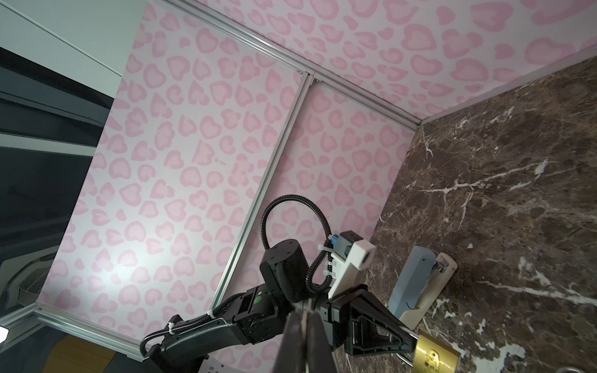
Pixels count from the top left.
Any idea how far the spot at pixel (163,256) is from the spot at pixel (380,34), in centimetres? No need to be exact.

89

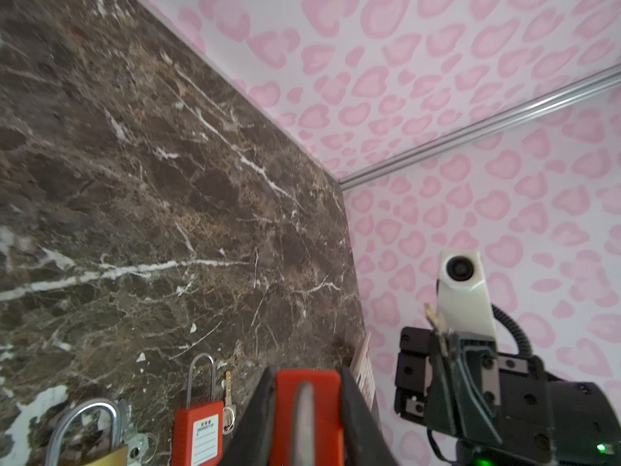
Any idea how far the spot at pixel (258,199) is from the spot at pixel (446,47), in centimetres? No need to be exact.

42

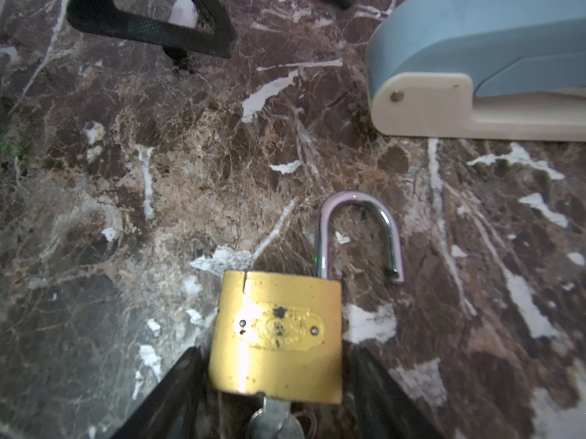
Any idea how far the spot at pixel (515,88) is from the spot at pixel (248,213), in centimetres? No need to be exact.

13

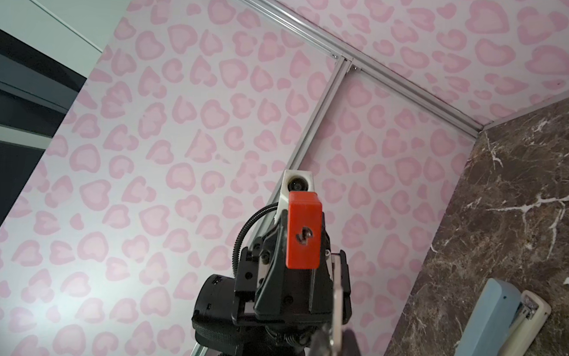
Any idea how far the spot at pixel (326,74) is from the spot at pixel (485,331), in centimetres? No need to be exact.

65

